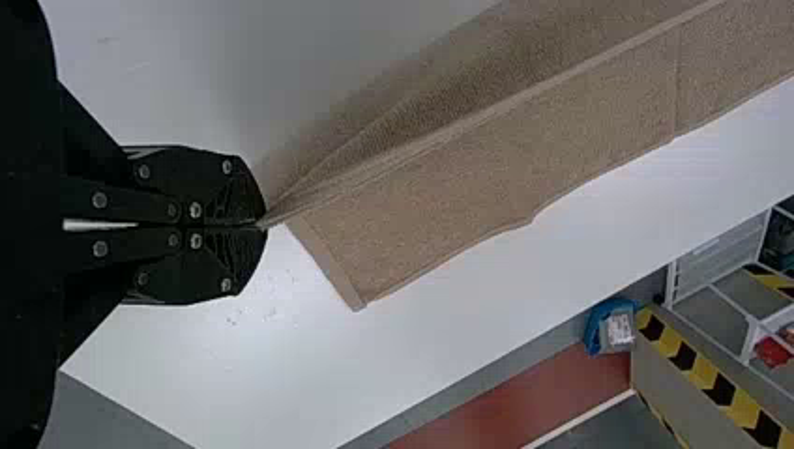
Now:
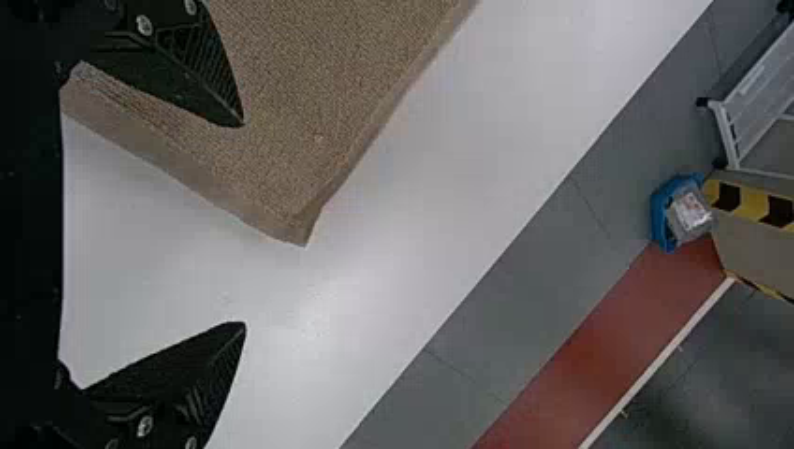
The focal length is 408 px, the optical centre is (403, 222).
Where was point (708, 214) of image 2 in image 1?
[632, 337]
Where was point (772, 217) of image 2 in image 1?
[678, 360]
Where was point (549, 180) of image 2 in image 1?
[506, 348]
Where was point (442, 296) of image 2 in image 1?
[419, 392]
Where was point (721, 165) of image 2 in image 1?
[659, 301]
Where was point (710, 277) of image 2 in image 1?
[616, 385]
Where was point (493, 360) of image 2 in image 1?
hidden
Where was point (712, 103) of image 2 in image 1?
hidden
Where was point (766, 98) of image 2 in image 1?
[711, 263]
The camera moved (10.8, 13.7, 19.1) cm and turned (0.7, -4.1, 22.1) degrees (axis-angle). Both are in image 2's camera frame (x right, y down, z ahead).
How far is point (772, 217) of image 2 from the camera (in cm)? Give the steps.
In image 1: (678, 360)
Lens distortion: small
Corrected for the turn = (678, 360) rotated by (-0.7, 4.1, -22.1) degrees = (758, 247)
Shift in y = 247 - 217 = 30 px
Pixels from centre = 247 - 222 = 25 px
Depth = (focal length * move down - pixels from centre * move ahead) / shift = (408 * 13.7 - 25 * 19.1) / 30 = (5589.6 - 477.5) / 30 = 5112.1 / 30 = 170.4 cm
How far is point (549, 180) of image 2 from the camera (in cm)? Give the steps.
In image 1: (506, 348)
Lens distortion: small
Corrected for the turn = (506, 348) rotated by (-0.7, 4.1, -22.1) degrees = (580, 301)
Shift in y = 301 - 180 = 121 px
Pixels from centre = 301 - 222 = 79 px
Depth = (focal length * move down - pixels from centre * move ahead) / shift = (408 * 13.7 - 79 * 19.1) / 121 = (5589.6 - 1508.9) / 121 = 4080.7 / 121 = 33.7 cm
